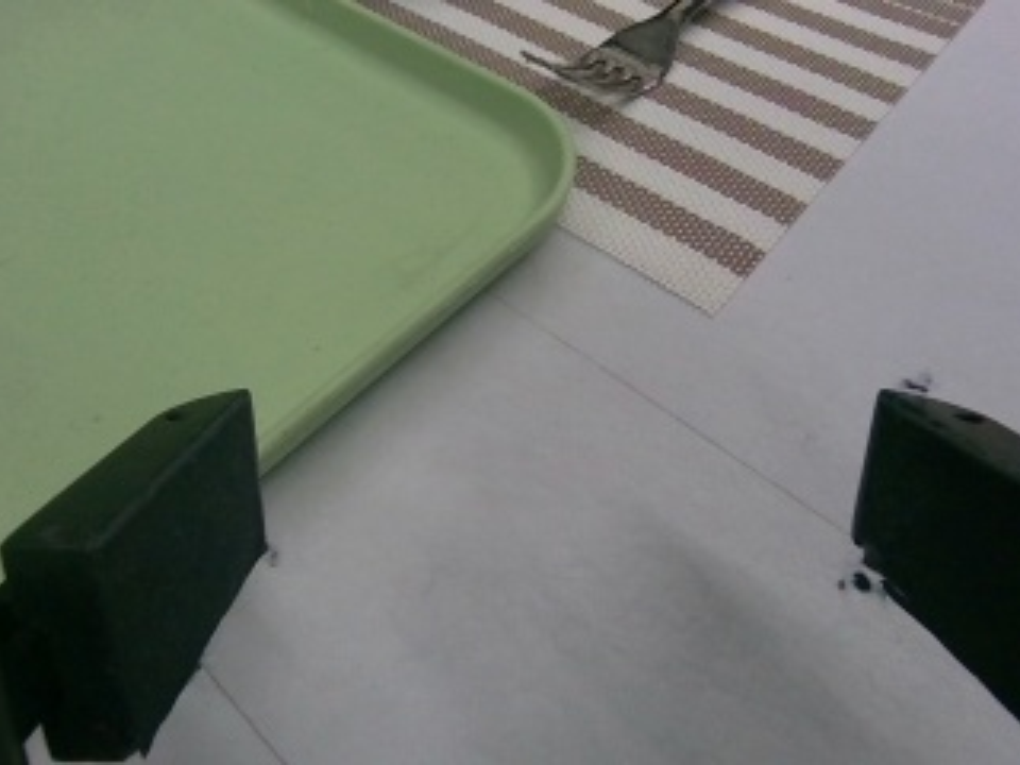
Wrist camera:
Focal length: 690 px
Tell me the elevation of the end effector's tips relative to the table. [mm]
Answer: The drop is 26mm.
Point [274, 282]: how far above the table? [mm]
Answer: It's 0mm up.
